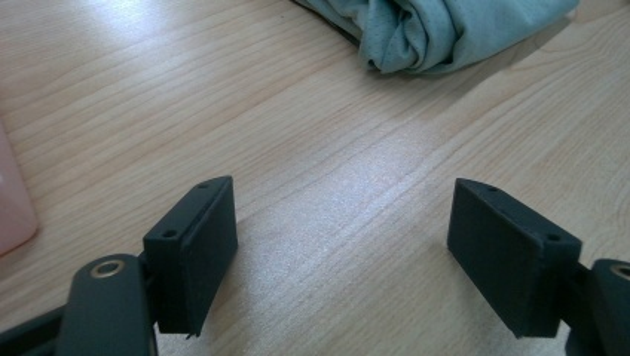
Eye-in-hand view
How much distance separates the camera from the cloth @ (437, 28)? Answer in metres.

0.126 m.

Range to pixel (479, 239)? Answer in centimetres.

7.9 cm.

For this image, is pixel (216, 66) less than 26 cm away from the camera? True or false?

True.

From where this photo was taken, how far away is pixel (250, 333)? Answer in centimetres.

9.1 cm.

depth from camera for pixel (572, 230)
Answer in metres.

0.112 m.

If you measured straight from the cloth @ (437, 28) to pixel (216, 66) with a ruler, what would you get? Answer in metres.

0.100 m.

